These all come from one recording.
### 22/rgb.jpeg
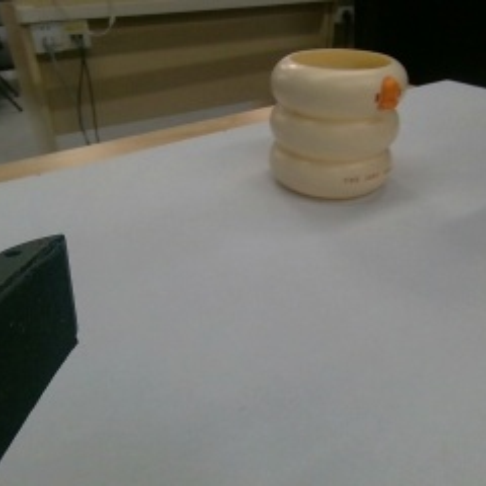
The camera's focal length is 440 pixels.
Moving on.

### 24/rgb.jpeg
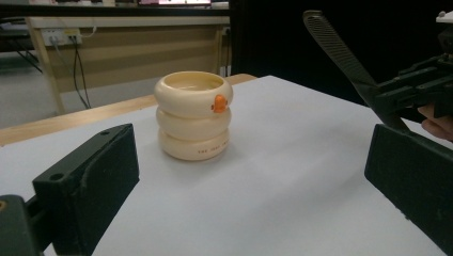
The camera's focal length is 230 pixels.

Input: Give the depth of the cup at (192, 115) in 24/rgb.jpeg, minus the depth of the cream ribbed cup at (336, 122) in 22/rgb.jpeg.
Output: -1.7 in.
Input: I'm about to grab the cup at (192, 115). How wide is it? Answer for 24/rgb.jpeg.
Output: Approx. 3.9 in.
